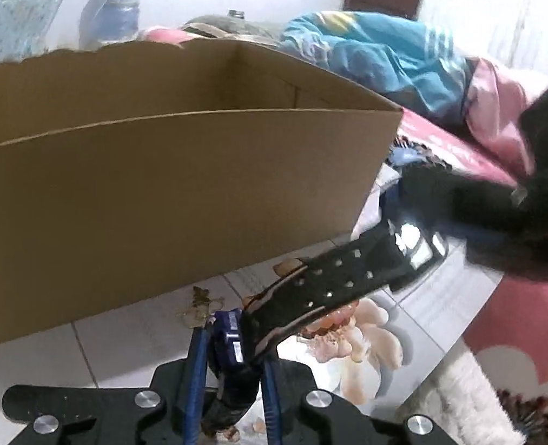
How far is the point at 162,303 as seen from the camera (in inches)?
7.16

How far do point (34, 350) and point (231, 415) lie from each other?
113 millimetres

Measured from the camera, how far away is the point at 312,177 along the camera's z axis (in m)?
0.196

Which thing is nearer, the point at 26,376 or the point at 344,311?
the point at 26,376

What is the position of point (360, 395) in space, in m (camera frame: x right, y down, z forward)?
(0.050, 0.094, 0.162)

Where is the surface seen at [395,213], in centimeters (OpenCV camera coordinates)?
(4.1, -0.4, 10.8)

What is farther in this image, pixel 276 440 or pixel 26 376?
pixel 26 376

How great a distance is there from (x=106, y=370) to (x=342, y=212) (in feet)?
0.629

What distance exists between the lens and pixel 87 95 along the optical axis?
26.7cm

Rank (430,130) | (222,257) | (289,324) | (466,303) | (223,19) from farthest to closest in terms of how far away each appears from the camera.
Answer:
(223,19) > (430,130) > (466,303) > (222,257) > (289,324)

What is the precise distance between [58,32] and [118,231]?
7.004ft

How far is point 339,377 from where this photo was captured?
17.0 cm

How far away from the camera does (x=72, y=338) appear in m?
0.146

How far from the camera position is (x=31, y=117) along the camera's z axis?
239 mm

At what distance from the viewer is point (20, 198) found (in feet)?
0.317

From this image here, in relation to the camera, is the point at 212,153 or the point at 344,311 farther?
the point at 344,311

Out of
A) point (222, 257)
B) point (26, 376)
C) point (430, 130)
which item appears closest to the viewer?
point (26, 376)

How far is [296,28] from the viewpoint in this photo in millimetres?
826

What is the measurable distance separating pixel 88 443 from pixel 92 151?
9.6 cm

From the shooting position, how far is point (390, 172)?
0.359 metres

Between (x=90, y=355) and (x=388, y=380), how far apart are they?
169 mm

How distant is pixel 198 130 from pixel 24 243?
8.7 centimetres

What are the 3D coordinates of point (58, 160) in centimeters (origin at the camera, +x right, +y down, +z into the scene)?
(-7.5, -2.4, 9.9)
